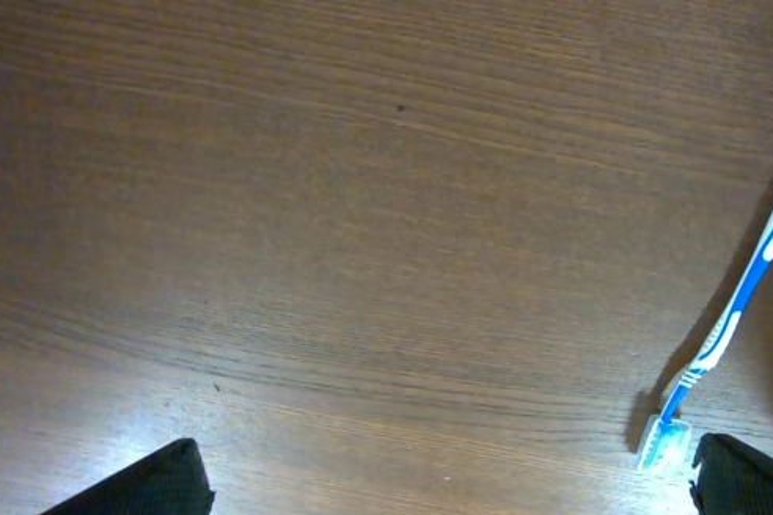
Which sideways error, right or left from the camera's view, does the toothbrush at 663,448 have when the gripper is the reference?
right
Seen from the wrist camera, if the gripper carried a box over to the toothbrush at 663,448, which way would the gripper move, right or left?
right
